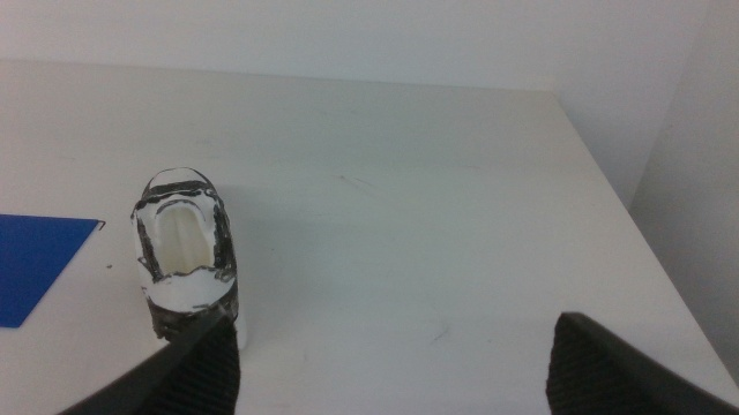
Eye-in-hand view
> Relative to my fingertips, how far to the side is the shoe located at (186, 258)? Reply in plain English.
The left/right gap between the gripper fingers and the shoe located at (186, 258) measures 9.7 centimetres to the left.
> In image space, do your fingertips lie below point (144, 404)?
No.
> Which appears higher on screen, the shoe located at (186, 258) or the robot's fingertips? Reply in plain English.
In the image, the shoe located at (186, 258) appears higher than the robot's fingertips.
